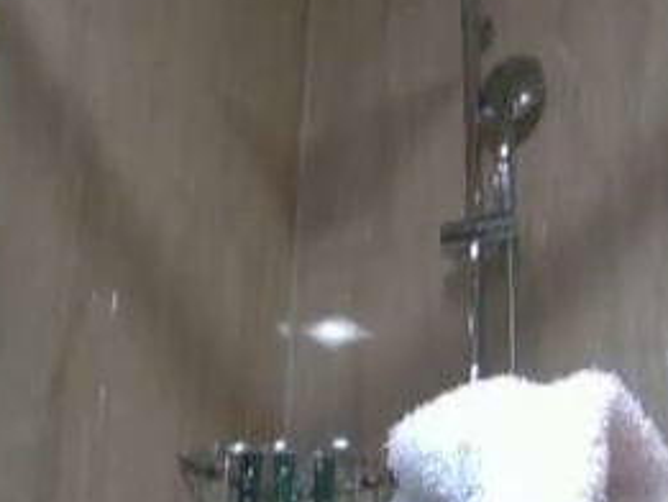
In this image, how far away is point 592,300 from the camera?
1.105m

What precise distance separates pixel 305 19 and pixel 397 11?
215 mm

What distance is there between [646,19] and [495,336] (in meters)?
0.412

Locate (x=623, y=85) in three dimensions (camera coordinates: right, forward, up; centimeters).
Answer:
(41.9, 116.3, 18.0)

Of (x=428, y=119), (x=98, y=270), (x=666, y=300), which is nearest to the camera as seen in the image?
(x=666, y=300)

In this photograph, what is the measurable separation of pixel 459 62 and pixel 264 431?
548 mm

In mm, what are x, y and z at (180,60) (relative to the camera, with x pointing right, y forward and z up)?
(-230, 1353, 222)

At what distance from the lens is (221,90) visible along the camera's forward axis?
141.4cm

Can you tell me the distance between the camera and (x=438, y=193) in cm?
132.6

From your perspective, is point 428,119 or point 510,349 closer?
point 510,349

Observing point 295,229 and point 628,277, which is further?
point 295,229

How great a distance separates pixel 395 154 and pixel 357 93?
0.487 feet

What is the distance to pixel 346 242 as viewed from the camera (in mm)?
1423

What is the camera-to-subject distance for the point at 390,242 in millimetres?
1362

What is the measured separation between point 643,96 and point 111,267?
2.481ft

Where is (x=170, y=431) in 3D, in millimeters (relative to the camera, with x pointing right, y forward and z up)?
(-221, 1216, -188)

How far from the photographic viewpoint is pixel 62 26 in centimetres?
119.1

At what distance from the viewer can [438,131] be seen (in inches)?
53.65

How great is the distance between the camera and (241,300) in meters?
1.368

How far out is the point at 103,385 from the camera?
1144mm

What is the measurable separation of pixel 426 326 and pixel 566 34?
40.0cm

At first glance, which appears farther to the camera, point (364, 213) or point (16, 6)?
point (364, 213)

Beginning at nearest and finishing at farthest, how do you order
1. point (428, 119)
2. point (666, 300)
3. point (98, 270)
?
point (666, 300)
point (98, 270)
point (428, 119)
